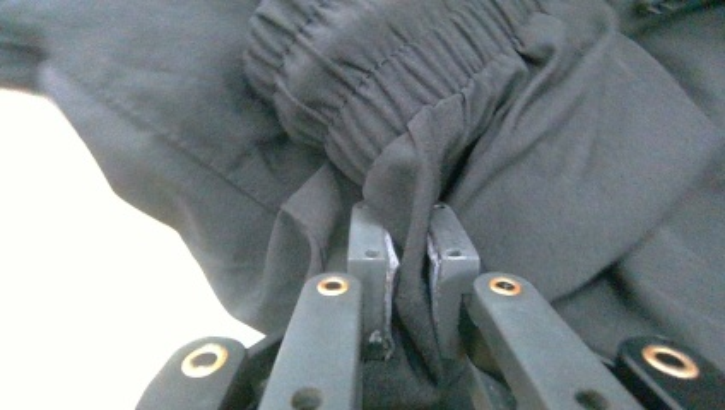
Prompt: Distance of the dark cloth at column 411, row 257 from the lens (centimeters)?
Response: 8 centimeters

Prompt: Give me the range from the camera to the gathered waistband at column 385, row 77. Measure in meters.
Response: 0.10 meters

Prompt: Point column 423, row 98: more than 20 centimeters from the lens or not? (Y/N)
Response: N

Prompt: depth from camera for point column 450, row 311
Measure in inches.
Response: 3 inches

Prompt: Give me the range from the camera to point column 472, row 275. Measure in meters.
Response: 0.08 meters

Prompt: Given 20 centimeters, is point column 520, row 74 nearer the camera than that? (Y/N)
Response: Y

